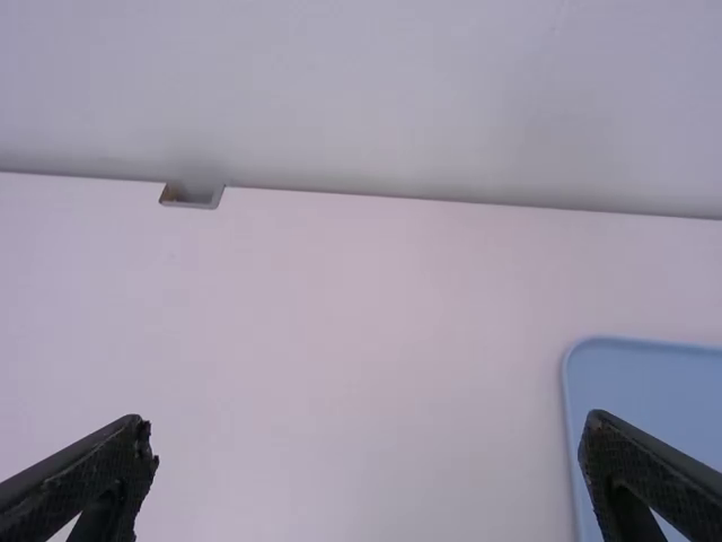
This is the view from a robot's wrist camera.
Input: Given pixel [44, 113] and pixel [584, 352], return the one farther from the camera.
Output: pixel [44, 113]
Input: Which is farther from the spot the photo was taken from, pixel [119, 411] or pixel [389, 158]?
Output: pixel [389, 158]
Input: Work out how far pixel [566, 355] is from the camera's viewpoint. Round it. Spell it out.
Output: fourteen inches
Input: Is it more than 9 inches from the camera to pixel [227, 412]? Yes or no?
Output: yes
Input: Report the depth value at pixel [68, 34]. Round it. Spell it out.
Output: fifteen inches
Input: Tell me how far it is between pixel [119, 411] and pixel [584, 352]. Round it. Spell it out.
Output: fifteen inches
Input: Find the distance between pixel [389, 158] and pixel [227, 412]. Round it. Spell it out.
Output: eleven inches
